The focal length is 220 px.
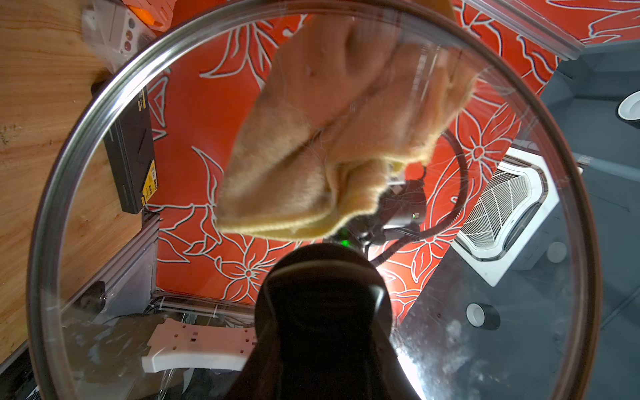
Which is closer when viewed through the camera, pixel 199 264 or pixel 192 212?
pixel 192 212

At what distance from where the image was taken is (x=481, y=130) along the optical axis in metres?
0.638

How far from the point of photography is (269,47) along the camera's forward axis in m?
0.510

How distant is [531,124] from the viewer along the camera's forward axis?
0.122 meters

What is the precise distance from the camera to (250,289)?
2.507ft

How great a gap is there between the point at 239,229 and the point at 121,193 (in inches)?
18.31

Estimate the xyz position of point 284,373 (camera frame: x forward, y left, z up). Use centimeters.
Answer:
(8.0, 1.4, -6.0)

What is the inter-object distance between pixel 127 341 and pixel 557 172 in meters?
0.608

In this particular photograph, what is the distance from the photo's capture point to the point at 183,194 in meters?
0.622

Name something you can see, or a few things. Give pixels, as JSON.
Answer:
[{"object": "cloth", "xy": [329, 121]}, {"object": "glass", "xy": [207, 103]}]

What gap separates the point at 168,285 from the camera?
72.9cm

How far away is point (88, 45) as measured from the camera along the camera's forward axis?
0.976 feet

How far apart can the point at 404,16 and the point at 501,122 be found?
69.9 cm

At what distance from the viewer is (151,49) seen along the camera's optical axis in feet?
0.397

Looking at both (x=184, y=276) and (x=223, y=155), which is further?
(x=184, y=276)

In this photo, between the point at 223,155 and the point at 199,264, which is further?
the point at 199,264

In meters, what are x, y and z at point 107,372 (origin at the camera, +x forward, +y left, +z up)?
(0.383, 0.371, -0.287)

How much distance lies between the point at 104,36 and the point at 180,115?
0.256 m
